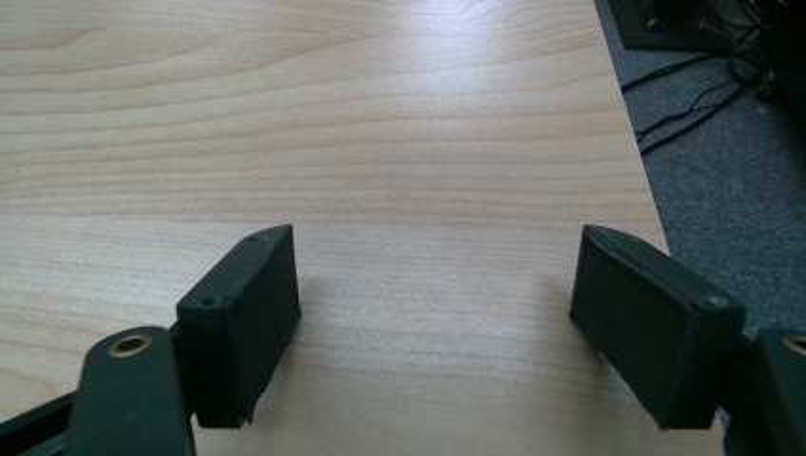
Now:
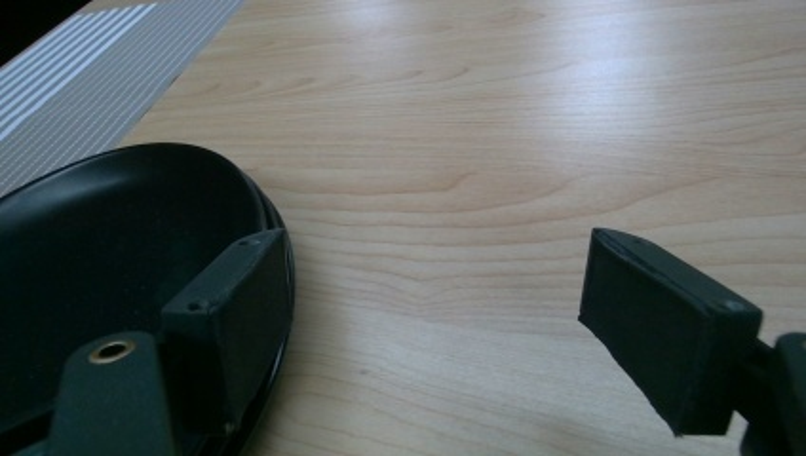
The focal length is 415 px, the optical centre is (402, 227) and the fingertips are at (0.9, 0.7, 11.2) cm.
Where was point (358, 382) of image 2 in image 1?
out of view
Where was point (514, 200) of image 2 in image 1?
[140, 59]
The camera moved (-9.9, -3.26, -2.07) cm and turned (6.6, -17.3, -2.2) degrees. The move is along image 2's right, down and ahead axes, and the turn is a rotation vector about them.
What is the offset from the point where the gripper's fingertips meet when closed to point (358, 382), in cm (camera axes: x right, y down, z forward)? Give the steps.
Same point in image 1: out of view, so can't triangulate
Depth by eye ≈ 16.5 cm
Right of the camera = (x - centre x) * depth / focal length = (358 - 402) * 16.5 / 415 = -1.7 cm
Down from the camera = (y - centre y) * depth / focal length = (382 - 227) * 16.5 / 415 = 6.2 cm
From the fingertips = (right, down, depth) - fingertips = (-1.7, 6.2, 16.5) - (0.9, 0.7, 11.2) = (-2.6, 5.5, 5.3) cm
Is that point where the fingertips would close? no
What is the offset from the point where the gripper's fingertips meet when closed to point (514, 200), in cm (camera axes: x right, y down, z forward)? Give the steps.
Same point in image 1: (140, 59)
Lens distortion: small
With the camera's turn undone = (140, 59) rotated by (-6.6, 17.3, 2.2) degrees = (302, 123)
Parallax in x = 302 - 514 = -212 px
Pixels from centre = 302 - 402 = -100 px
Depth = (focal length * move right - pixels from centre * move ahead) / parallax = (415 * (-9.9) - (-100) * (-2.07)) / (-212) = (-4108.5 - 207) / (-212) = -4315.5 / (-212) = 20.4 cm
Right of the camera = (x - centre x) * depth / focal length = (514 - 402) * 20.4 / 415 = 5.5 cm
Down from the camera = (y - centre y) * depth / focal length = (200 - 227) * 20.4 / 415 = -1.3 cm
From the fingertips = (right, down, depth) - fingertips = (5.5, -1.3, 20.4) - (0.9, 0.7, 11.2) = (4.6, -2.0, 9.2) cm
Is that point where the fingertips would close? no
